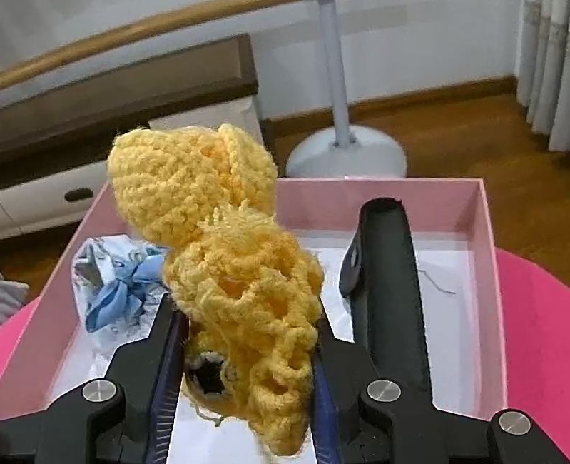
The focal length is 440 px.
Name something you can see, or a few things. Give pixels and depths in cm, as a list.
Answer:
- yellow crocheted toy [235, 265]: 9.7 cm
- blue-and-white crumpled cloth [118, 287]: 23.7 cm
- black pouch [389, 287]: 22.2 cm

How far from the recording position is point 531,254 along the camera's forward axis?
1119 mm

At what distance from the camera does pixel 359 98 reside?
1621 mm

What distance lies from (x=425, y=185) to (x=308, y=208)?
84mm

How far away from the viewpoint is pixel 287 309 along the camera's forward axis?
99 mm

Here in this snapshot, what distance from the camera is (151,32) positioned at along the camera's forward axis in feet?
3.159

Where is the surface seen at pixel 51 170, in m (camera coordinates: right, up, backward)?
(-0.713, 0.179, -1.206)

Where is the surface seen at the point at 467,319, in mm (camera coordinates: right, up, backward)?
(116, -56, -258)

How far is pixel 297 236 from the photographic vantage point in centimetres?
32.3

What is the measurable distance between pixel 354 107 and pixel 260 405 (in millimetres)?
1640

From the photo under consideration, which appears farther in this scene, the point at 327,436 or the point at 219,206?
the point at 219,206

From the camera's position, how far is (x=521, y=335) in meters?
0.246

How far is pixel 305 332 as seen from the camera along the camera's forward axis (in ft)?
0.316

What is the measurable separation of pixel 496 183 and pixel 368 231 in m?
1.256

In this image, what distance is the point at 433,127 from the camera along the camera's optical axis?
1.551 meters

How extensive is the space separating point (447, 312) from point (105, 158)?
1.160 metres

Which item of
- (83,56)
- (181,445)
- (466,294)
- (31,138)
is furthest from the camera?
(31,138)

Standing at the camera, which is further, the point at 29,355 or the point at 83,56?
the point at 83,56
